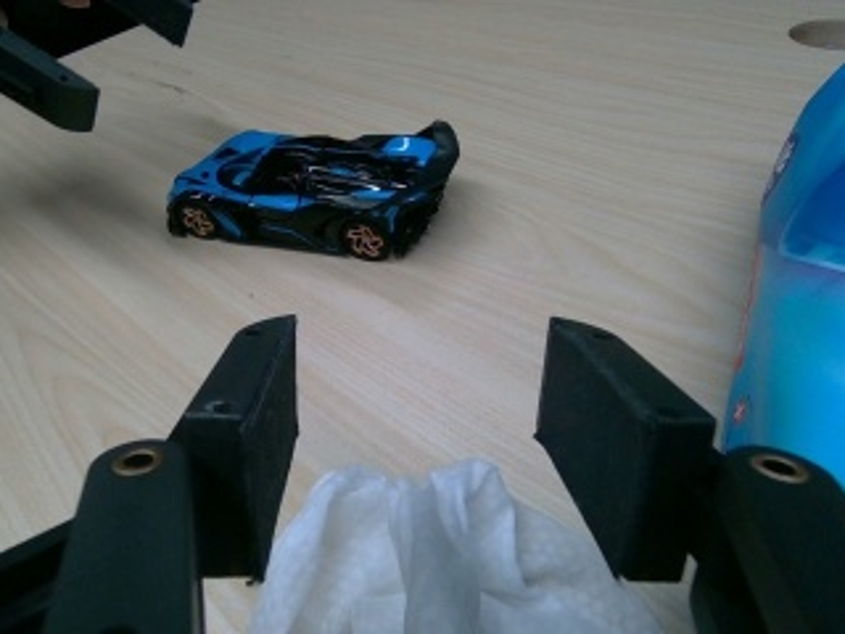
The estimated distance from the car seen at (323,194) to the wipe seen at (405,556) is 16.4 centimeters.
Comparing the wipe and the car seen at (323,194), the smaller distance from the camera belongs to the wipe.
Measured along its longest side, the car seen at (323,194) is about 13.3 centimeters.
